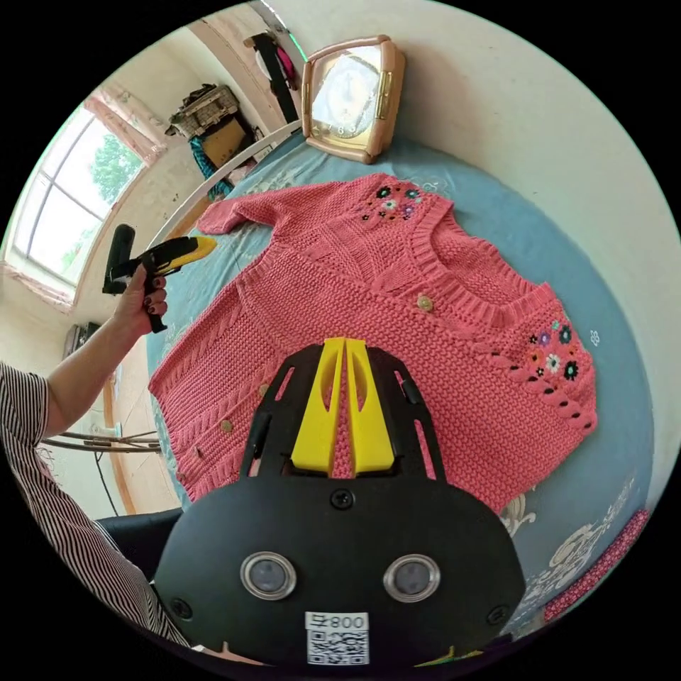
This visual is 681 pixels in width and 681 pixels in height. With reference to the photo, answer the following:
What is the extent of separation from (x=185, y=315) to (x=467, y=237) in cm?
56.7

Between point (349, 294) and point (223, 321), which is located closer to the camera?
point (349, 294)

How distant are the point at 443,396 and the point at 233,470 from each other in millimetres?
296

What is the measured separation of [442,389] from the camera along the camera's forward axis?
180mm

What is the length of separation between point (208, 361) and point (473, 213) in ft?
1.670

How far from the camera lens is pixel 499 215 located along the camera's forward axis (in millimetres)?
217

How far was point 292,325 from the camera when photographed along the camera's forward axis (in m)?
0.254

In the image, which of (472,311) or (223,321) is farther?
(223,321)

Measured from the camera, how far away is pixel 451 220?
0.783ft

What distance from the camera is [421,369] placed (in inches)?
7.52

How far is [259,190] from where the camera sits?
42.9 cm

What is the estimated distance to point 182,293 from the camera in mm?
411

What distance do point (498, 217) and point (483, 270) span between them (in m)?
0.127

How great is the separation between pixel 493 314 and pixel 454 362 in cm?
7.4

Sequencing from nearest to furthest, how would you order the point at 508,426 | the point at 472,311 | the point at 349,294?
the point at 508,426 < the point at 472,311 < the point at 349,294

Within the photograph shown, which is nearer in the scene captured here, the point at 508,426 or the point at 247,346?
the point at 508,426

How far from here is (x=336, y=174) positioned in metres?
0.348

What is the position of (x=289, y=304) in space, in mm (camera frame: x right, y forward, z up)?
(-73, 264, 57)

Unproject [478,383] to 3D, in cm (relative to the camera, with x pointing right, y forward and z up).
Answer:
(13.4, 16.9, -3.6)

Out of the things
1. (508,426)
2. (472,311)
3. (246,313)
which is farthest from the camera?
(246,313)

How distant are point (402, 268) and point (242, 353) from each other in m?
0.259

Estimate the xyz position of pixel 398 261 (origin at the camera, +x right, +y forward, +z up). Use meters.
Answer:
(0.072, 0.242, 0.111)

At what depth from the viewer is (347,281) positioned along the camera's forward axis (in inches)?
9.53
